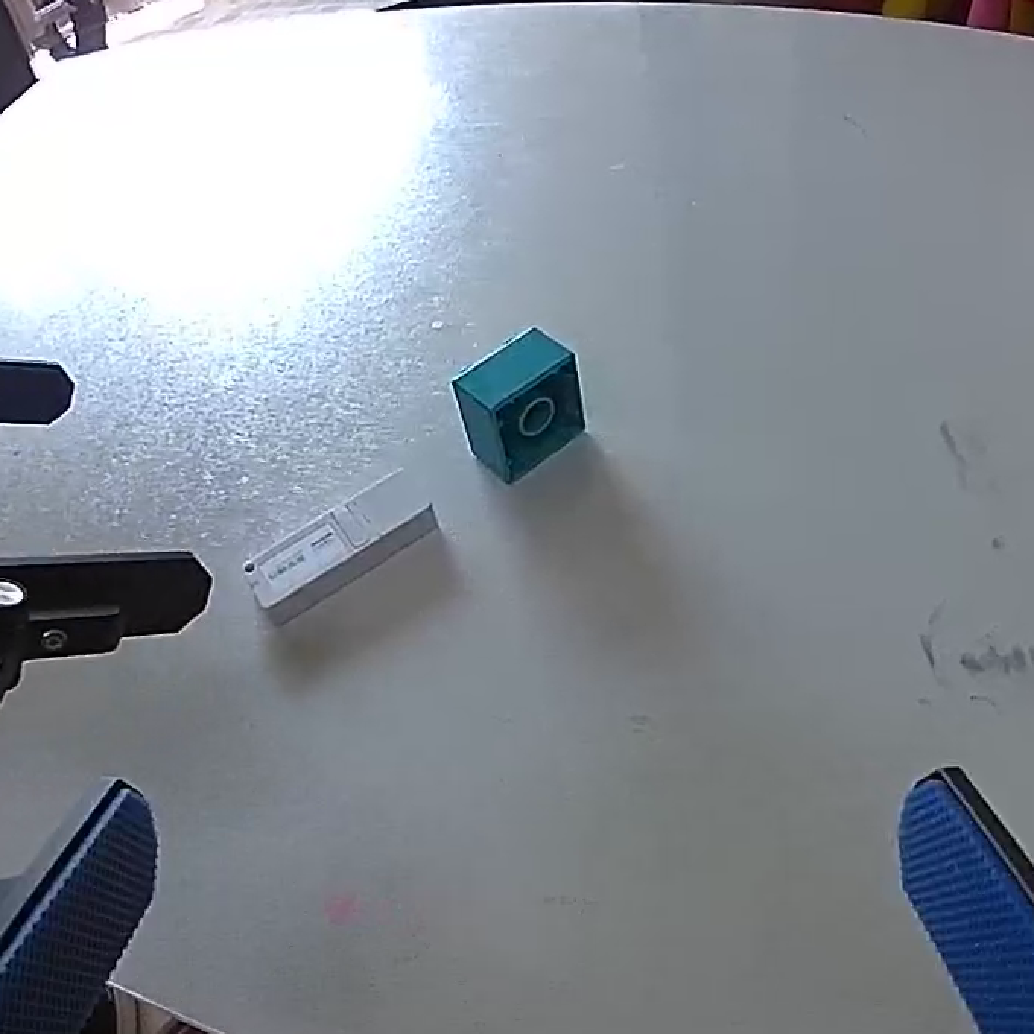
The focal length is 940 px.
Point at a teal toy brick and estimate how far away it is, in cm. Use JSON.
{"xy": [517, 405], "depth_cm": 26.1}
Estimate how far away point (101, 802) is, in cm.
9.9
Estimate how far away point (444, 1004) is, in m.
0.191
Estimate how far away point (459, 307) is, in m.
0.332
